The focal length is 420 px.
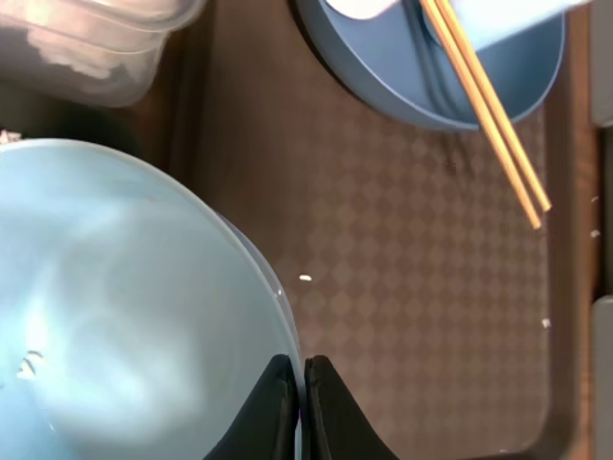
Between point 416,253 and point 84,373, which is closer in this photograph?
point 84,373

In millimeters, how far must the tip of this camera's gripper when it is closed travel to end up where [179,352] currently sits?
51

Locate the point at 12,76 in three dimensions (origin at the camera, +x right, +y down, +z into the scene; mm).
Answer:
(-126, -66, 172)

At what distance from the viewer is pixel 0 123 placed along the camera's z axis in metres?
0.179

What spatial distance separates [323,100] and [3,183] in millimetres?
184

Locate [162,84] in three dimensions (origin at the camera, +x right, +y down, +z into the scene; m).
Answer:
(-0.075, -0.075, 0.212)

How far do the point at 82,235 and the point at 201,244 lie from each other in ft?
0.129

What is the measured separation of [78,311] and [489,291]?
259mm

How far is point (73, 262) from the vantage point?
130 millimetres

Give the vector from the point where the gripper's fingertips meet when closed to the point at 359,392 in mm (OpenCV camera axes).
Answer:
(34, 60, 145)

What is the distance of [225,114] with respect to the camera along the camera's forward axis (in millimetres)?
226

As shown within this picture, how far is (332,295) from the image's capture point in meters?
0.240

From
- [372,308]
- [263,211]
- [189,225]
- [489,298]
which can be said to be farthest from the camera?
[489,298]

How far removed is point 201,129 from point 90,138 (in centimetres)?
5.4

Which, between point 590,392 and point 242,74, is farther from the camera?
point 590,392

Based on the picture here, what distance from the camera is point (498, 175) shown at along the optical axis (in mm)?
311

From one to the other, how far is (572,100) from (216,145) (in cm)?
32.5

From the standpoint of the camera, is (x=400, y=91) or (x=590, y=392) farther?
(x=590, y=392)

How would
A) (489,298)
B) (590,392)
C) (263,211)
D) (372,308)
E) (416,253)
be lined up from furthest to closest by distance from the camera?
(590,392)
(489,298)
(416,253)
(372,308)
(263,211)

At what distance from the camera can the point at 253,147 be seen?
0.756ft

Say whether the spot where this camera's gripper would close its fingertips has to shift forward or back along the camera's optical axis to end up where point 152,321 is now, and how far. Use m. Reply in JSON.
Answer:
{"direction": "forward", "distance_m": 0.036}

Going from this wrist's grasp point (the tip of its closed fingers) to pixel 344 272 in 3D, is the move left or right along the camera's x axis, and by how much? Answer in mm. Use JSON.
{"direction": "right", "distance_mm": 25}

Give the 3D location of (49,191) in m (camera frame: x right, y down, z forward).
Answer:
(-0.073, -0.011, 0.115)

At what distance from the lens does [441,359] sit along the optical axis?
26.8 centimetres

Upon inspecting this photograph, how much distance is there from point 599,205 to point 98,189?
0.399 meters

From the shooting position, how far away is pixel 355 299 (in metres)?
0.246

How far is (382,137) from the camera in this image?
0.270 meters
